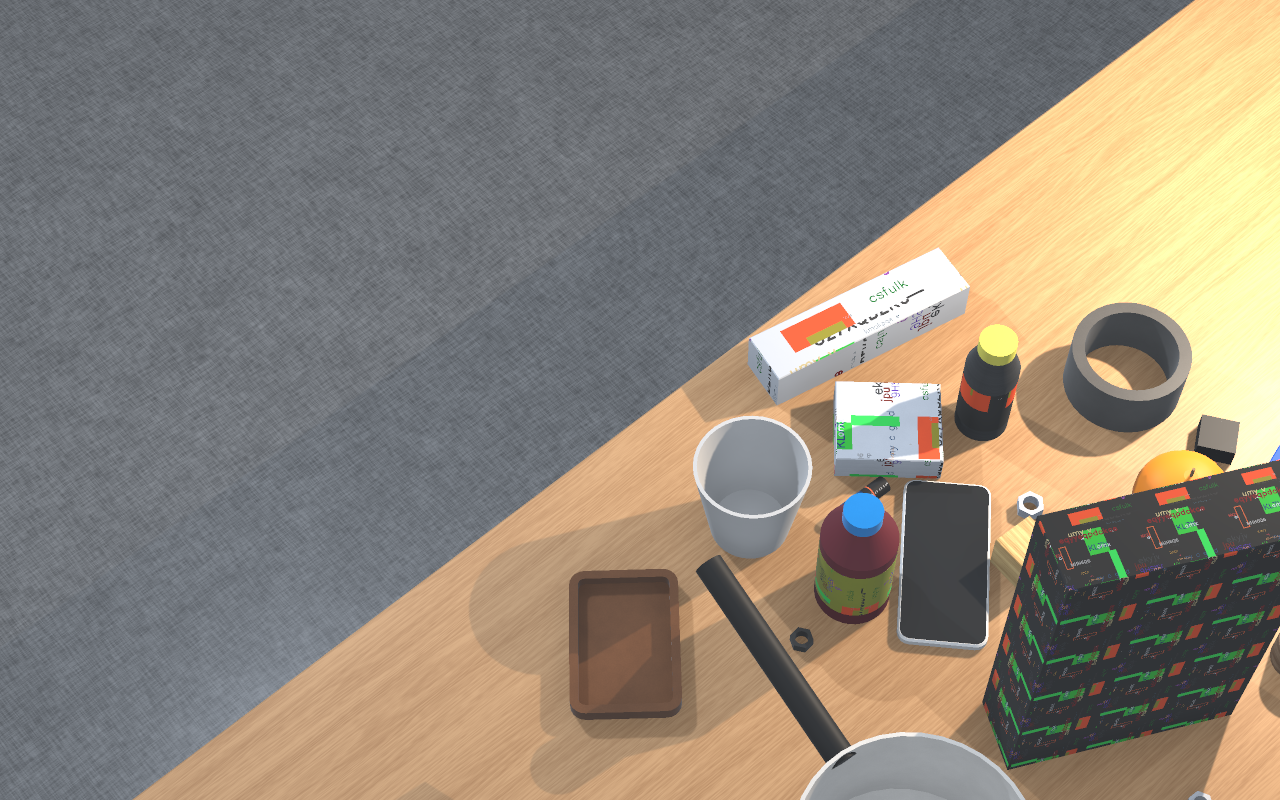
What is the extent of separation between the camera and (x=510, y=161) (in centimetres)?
302.1

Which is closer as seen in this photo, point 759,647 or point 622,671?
point 759,647

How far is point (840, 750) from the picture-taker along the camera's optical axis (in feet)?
4.715

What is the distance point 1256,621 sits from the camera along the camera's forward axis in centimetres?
140.3

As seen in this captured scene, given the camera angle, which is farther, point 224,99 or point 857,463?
point 224,99

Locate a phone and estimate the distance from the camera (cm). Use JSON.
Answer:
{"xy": [944, 565], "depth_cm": 161.1}

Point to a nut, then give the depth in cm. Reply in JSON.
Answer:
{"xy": [801, 633], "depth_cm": 158.6}

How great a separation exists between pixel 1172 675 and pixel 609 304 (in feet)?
5.007

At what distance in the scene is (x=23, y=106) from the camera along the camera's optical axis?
3.095 metres

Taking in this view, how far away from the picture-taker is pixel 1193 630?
1388 millimetres

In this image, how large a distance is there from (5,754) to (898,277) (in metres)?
1.394

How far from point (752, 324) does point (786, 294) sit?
0.231 ft

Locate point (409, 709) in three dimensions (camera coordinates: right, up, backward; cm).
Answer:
(-17.5, -23.5, -156.3)

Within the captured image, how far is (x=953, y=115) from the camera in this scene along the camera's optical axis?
10.015 feet

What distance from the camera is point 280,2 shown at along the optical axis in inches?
125.97

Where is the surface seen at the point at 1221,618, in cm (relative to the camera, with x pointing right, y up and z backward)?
(39.1, -14.7, -138.3)

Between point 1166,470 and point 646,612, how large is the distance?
16.38 inches

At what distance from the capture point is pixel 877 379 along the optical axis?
1.715 meters

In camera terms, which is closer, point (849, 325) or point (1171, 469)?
point (1171, 469)
